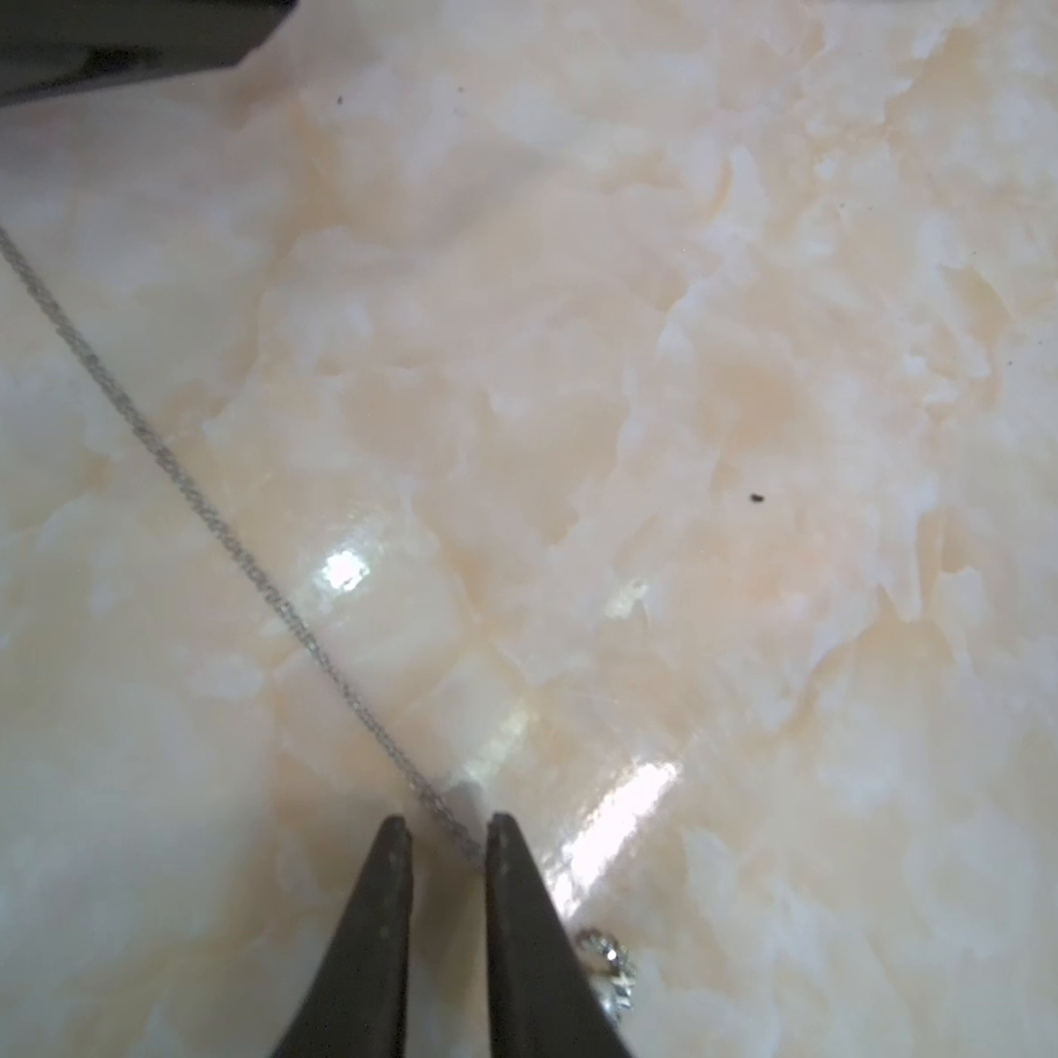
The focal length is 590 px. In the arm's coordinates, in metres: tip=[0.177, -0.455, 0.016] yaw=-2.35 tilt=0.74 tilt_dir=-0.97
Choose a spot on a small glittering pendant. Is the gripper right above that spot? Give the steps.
Small glittering pendant: at (608, 971)
Going straight down, the gripper lands at: (445, 840)
Error right in the image ≈ 0.029 m
Error up in the image ≈ -0.021 m
Image right, in the arm's axes = (cos(yaw), sin(yaw)) = (cos(-2.35), sin(-2.35)) = (-0.703, -0.711)
Image up, in the arm's axes = (-sin(yaw), cos(yaw)) = (0.711, -0.703)
Move = error right × image right + error up × image up = 0.029 × (-0.703, -0.711) + (-0.021) × (0.711, -0.703) = (-0.035, -0.006) m
New position = tip + move = (0.177, -0.455) + (-0.035, -0.006) = (0.142, -0.461) m
Length of the move = √((-0.035)² + (-0.006)²) = 0.036 m
Lined up (within 0.02 m)? 0.036 ≥ 0.02, so no
